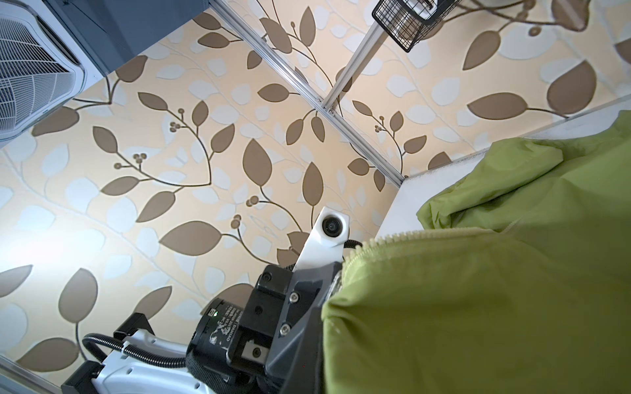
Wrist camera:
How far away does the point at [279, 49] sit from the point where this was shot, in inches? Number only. 31.2
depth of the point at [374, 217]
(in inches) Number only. 34.7
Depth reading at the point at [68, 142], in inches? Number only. 22.6
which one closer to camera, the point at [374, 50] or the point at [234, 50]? point at [374, 50]
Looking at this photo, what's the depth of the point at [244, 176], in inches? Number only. 28.5
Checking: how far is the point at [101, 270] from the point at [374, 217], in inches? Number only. 32.9
